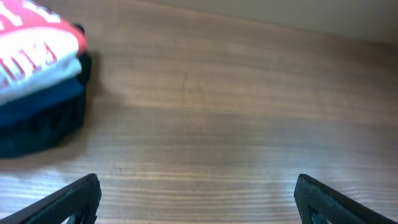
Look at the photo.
Prompt: Left or right: which way must the jaws travel to line up with the red T-shirt near [34, 34]?
Response: left

Prompt: In the wrist camera, up or down from the end effector centerline, how far is the red T-shirt near [34, 34]? No need to be exact.
Response: 2 inches up

Prompt: Project the fingertip-to-red T-shirt near [34, 34] vector onto the approach axis: how long is it? No need to be exact.
Response: 8 inches

